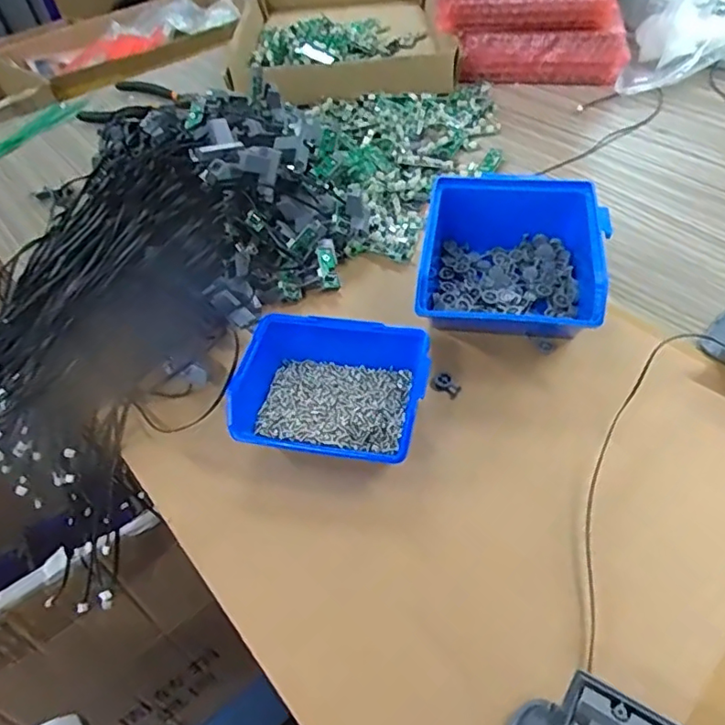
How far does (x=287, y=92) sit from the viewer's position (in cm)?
66.8

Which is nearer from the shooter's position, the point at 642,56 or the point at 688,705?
the point at 688,705

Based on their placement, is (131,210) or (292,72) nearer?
(131,210)

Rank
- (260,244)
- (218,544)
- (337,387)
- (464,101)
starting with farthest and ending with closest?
(464,101)
(260,244)
(337,387)
(218,544)

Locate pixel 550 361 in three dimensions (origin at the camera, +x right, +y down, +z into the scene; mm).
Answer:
(126, -1, 381)

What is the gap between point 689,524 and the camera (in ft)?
0.985

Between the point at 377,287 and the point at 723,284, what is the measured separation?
0.869 feet

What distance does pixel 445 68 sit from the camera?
66.0 cm

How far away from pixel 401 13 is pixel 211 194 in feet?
2.113

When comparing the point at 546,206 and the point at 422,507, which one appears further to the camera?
the point at 546,206

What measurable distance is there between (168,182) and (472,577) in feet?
1.163

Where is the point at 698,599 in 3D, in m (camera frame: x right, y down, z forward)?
(0.164, 0.115, 0.279)

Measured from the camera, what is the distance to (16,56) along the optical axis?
4.682 feet

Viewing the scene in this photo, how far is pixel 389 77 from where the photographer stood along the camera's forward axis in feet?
2.174

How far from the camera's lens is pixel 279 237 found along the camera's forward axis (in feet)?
1.536

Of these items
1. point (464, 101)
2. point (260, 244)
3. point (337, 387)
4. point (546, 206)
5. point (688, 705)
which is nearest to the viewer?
point (688, 705)

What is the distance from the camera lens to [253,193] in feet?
1.549

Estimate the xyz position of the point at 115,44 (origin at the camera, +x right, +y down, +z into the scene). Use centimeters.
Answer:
(-70.6, -91.1, 164.3)

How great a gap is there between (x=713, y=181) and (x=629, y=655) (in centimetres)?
45.4

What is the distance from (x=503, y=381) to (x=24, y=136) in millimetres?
630

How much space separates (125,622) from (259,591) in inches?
16.13

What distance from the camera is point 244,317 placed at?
41.2 cm

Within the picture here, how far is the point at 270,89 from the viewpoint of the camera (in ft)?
1.721
